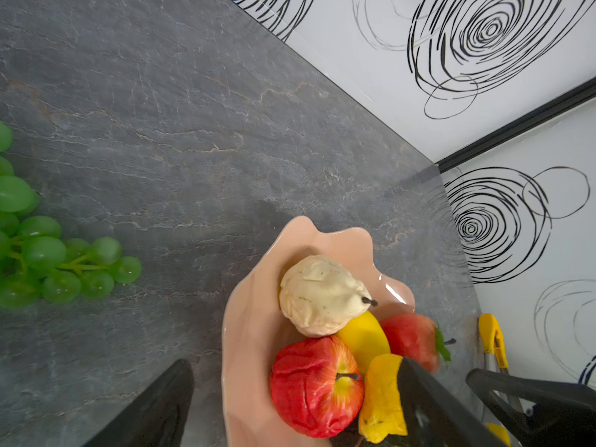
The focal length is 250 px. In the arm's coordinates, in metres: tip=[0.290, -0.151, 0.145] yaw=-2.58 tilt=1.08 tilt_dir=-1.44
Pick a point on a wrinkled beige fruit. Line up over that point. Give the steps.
Wrinkled beige fruit: pixel (325, 297)
Spot straight below the gripper: (181, 366)
Gap right in the picture ≈ 0.074 m
Gap up in the picture ≈ 0.044 m
Picture right, in the arm's axes = (cos(yaw), sin(yaw)) = (cos(-2.58), sin(-2.58)) = (-0.846, -0.533)
Picture up, in the arm's axes = (-sin(yaw), cos(yaw)) = (0.533, -0.846)
Move = gap right × picture right + gap up × picture up = 0.074 × (-0.846, -0.533) + 0.044 × (0.533, -0.846) = (-0.039, -0.077) m
Goal = tip + move = (0.290, -0.151) + (-0.039, -0.077) = (0.251, -0.228) m
Distance to move = √((-0.039)² + (-0.077)²) = 0.086 m
Lined up before moving (within 0.02 m)? 0.086 ≥ 0.02, so no
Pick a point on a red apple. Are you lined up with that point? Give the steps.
Red apple: pixel (315, 379)
Spot straight below the gripper: (181, 366)
Gap right in the picture ≈ 0.076 m
Gap up in the picture ≈ -0.009 m
Picture right, in the arm's axes = (cos(yaw), sin(yaw)) = (cos(-2.58), sin(-2.58)) = (-0.846, -0.533)
Picture up, in the arm's axes = (-sin(yaw), cos(yaw)) = (0.533, -0.846)
Move = gap right × picture right + gap up × picture up = 0.076 × (-0.846, -0.533) + (-0.009) × (0.533, -0.846) = (-0.069, -0.033) m
Goal = tip + move = (0.290, -0.151) + (-0.069, -0.033) = (0.221, -0.184) m
Distance to move = √((-0.069)² + (-0.033)²) = 0.076 m
Lined up (within 0.02 m)? 0.076 ≥ 0.02, so no
